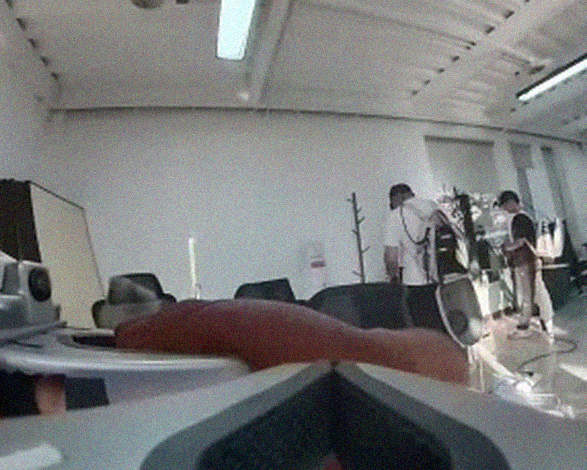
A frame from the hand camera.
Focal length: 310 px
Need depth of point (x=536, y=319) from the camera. Point (x=536, y=319) appears at a camera distance of 2.69 m.
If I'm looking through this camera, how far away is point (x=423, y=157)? In camera coordinates, point (x=423, y=157) has a depth of 3.52 m.
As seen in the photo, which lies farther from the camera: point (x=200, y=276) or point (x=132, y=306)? As for point (x=200, y=276) and point (x=132, y=306), the farther away is point (x=200, y=276).
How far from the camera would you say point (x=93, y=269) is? The camera sees point (x=93, y=269) at a depth of 2.56 m.
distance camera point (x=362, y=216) The camera is separated from point (x=362, y=216) by 3.19 m.
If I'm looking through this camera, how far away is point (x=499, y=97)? The depth of point (x=499, y=97) is 3.31 m.
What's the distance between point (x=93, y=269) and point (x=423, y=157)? The distance separating point (x=93, y=269) and point (x=423, y=157) is roughly 3.69 m.
